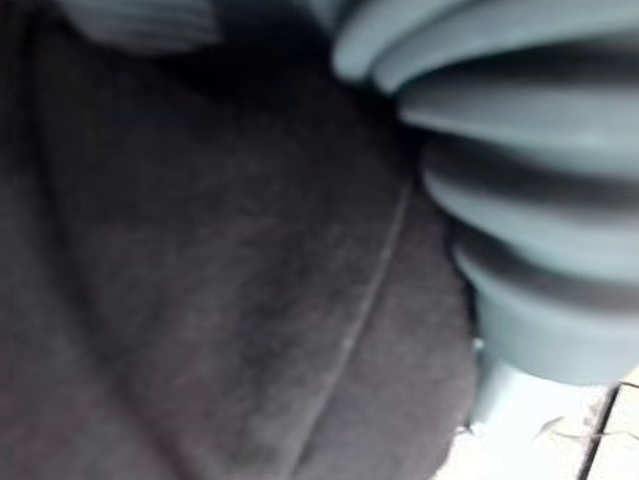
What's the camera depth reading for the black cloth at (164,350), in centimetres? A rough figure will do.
8 cm

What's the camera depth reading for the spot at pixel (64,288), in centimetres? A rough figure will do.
8 cm

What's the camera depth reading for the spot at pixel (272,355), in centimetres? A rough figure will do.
8 cm

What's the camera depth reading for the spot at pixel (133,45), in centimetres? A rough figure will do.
10 cm

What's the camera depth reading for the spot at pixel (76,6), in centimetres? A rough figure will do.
9 cm

